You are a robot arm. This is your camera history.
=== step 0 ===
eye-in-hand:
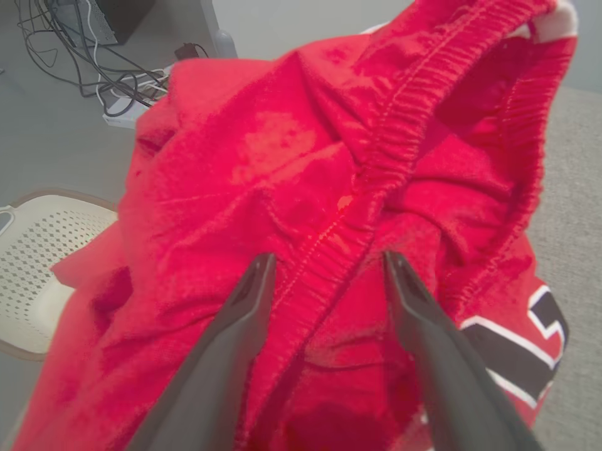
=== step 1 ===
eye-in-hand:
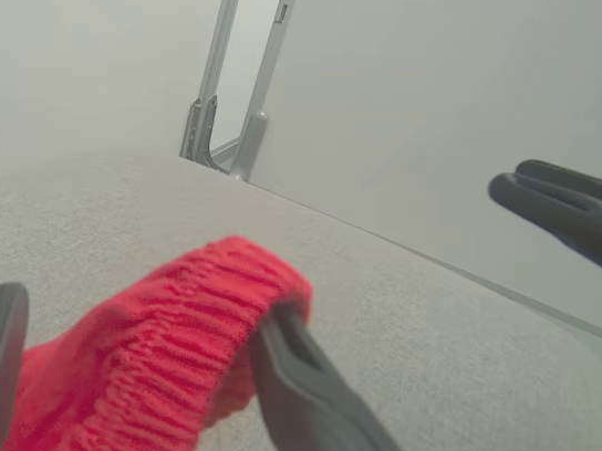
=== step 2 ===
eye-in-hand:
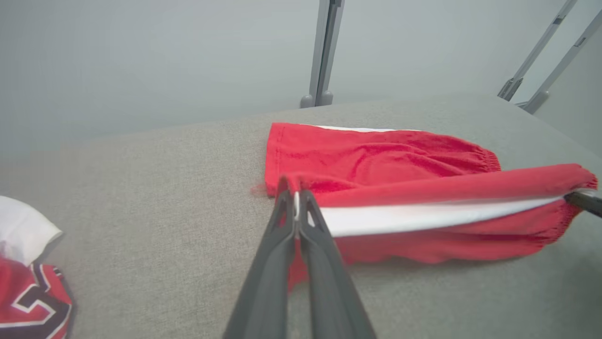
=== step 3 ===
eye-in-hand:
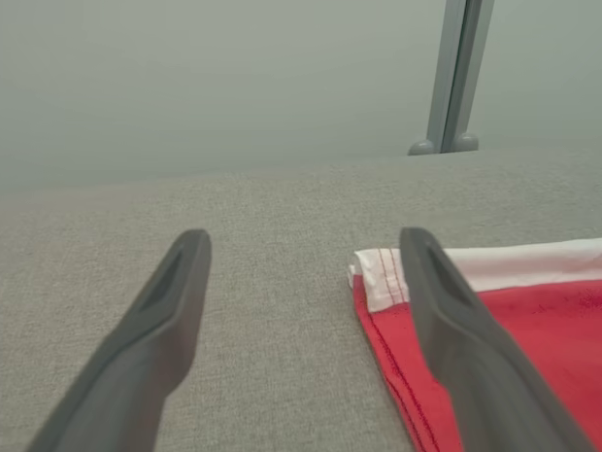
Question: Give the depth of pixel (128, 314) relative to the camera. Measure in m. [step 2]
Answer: 0.180 meters.

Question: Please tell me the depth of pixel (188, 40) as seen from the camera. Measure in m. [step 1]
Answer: 1.068 meters.

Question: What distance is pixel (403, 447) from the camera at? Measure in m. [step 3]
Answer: 0.180 meters.

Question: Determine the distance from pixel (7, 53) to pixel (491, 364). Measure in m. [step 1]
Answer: 0.666 meters.

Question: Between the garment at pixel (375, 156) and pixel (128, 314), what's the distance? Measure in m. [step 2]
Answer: 0.308 meters.

